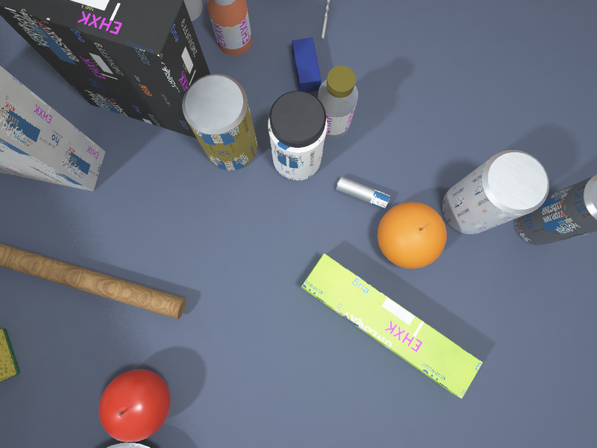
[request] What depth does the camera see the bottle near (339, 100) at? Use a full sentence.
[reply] In camera coordinates, the bottle near (339, 100) has a depth of 45.7 cm.
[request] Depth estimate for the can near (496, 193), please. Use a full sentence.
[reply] The can near (496, 193) is at a depth of 40.8 cm.
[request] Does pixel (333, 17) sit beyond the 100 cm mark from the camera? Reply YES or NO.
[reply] NO.
